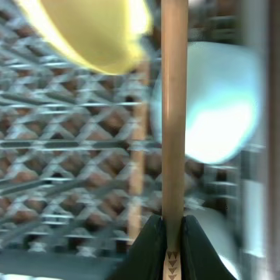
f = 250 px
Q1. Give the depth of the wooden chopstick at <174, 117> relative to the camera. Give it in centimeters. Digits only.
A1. 7.8

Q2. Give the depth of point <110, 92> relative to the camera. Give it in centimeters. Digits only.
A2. 33.3

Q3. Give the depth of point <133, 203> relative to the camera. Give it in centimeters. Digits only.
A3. 32.8

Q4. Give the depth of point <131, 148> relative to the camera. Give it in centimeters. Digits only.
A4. 32.8

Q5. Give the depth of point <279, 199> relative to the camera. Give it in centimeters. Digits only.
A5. 28.7

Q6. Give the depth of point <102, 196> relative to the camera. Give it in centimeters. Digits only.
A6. 33.9

